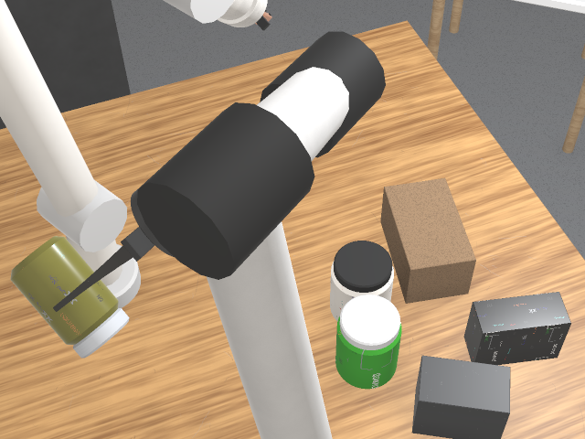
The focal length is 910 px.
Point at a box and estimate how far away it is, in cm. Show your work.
Location: (461, 399)
Edge pixels: (415, 394), (509, 406)
Size in pixels = √((509 − 415)² + (406 − 394)²) = 95 px
Real size ≈ 11.0 cm
Distance from the camera = focal length × real size ÷ size in pixels = 910 × 11.0 ÷ 95 = 105.4 cm
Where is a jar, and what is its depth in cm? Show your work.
Location: (58, 282)
Edge pixels: (32, 252), (107, 340)
Size in pixels = √((107 − 32)² + (340 − 252)²) = 116 px
Real size ≈ 10.0 cm
Distance from the camera = focal length × real size ÷ size in pixels = 910 × 10.0 ÷ 116 = 78.4 cm
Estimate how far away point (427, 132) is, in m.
1.46
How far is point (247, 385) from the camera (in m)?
0.63
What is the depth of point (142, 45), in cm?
262.2
